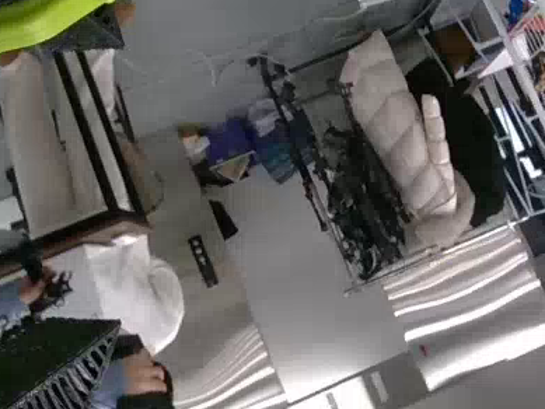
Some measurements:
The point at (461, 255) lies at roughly 12.0 feet from the camera.
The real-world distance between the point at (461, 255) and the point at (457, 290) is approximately 0.8 feet.
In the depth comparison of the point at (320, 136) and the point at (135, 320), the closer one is the point at (135, 320).
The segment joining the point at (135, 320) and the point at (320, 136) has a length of 6.4 feet.
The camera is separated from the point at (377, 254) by 10.5 feet.
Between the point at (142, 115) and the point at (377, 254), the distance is 5.6 feet.
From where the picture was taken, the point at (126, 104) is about 10.8 feet away.
